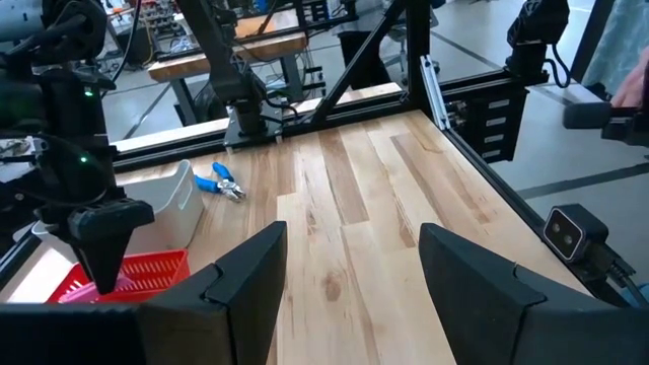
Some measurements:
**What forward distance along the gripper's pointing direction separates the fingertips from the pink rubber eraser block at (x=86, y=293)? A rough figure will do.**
22 centimetres

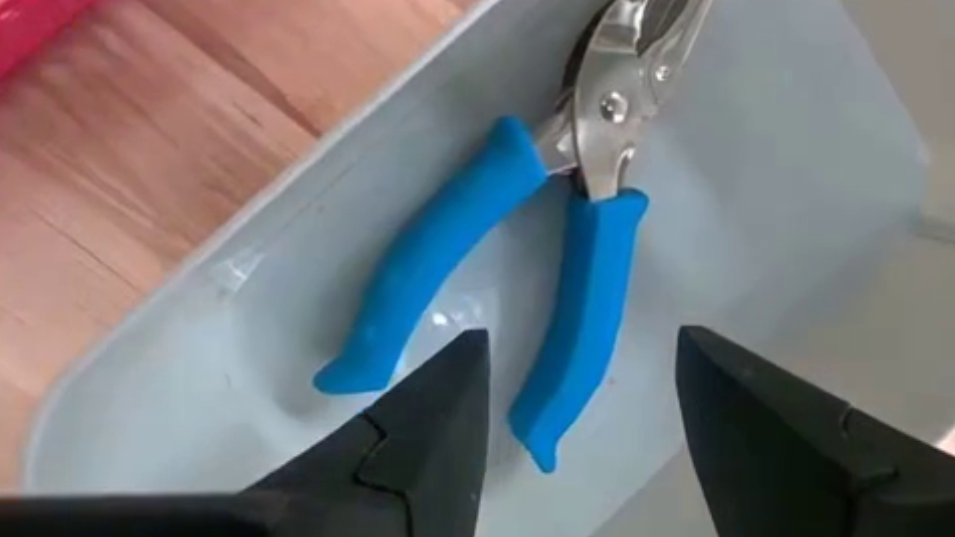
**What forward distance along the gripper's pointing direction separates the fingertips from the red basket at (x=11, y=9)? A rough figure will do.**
2 centimetres

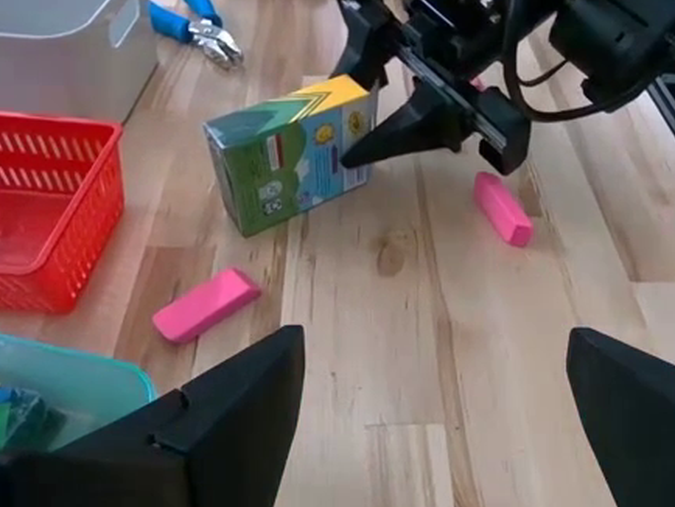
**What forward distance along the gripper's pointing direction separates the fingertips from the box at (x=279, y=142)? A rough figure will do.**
20 centimetres

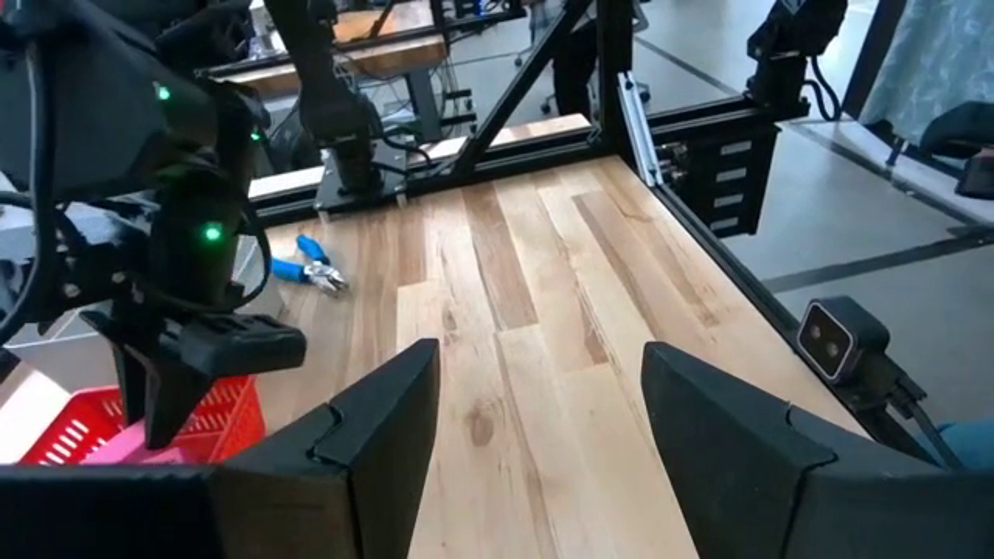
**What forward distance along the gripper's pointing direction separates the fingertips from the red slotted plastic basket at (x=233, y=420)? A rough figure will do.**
20 centimetres

